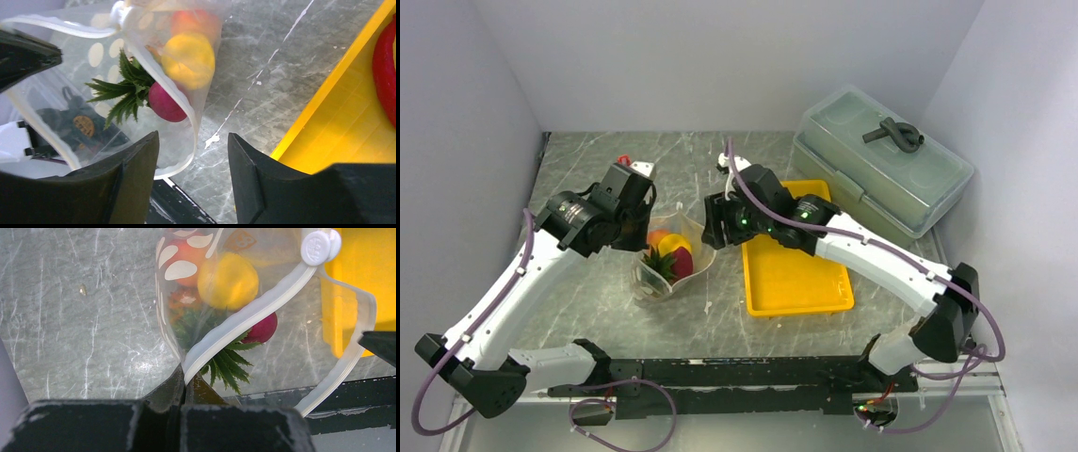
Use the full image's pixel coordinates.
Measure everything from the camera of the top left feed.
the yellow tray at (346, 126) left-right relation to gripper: right
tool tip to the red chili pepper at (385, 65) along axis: 130 mm
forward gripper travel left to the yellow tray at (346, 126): 95 mm
